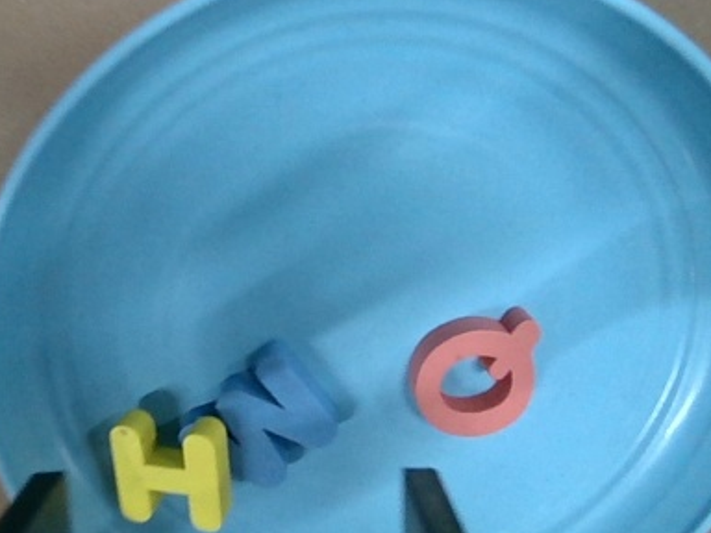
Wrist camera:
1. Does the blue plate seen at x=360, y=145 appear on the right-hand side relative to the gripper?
yes
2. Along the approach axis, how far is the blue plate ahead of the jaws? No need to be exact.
17 mm
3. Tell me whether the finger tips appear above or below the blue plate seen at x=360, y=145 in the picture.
below
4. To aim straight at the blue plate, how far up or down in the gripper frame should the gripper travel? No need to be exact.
up 79 mm
